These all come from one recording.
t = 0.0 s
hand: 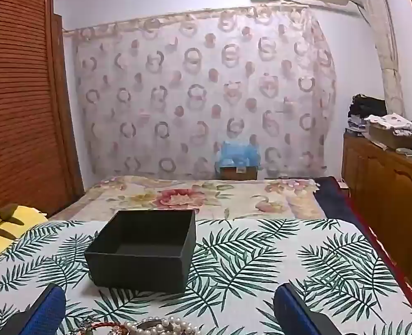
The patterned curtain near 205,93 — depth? 7.0 feet
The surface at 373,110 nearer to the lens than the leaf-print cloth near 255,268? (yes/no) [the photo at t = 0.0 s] no
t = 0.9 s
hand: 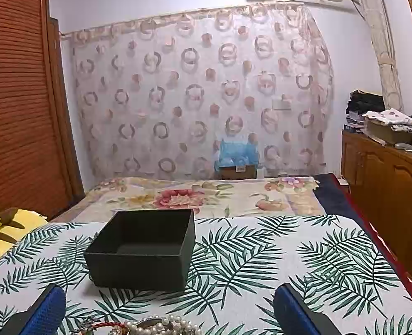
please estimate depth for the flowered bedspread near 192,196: 4.4 feet
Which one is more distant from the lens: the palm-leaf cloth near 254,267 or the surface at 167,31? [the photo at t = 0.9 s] the surface at 167,31
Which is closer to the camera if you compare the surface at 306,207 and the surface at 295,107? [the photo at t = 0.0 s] the surface at 306,207
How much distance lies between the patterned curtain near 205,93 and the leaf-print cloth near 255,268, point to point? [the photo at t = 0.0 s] 6.4 feet
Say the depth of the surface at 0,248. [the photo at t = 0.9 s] 1.7 feet
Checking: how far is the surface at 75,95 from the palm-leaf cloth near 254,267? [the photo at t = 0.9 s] 7.9 feet
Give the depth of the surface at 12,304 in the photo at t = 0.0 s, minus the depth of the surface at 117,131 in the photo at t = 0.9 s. -6.6 feet
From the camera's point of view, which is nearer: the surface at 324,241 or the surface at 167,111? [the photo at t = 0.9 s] the surface at 324,241
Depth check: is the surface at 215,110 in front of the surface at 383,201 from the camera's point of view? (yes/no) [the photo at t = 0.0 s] no
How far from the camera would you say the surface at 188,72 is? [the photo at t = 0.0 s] 6.9 feet
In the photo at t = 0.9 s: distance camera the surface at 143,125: 7.3 feet
